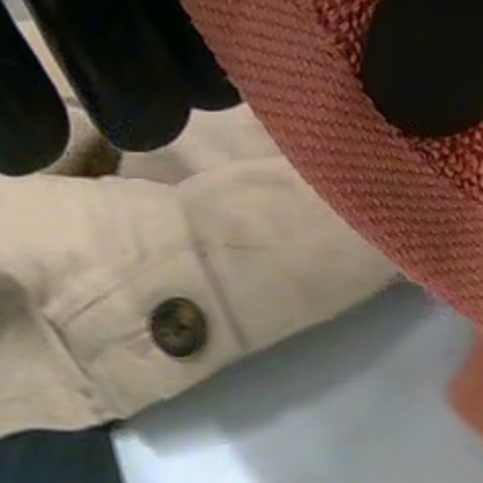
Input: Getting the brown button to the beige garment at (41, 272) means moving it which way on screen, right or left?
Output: Left
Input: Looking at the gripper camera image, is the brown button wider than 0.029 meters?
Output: No
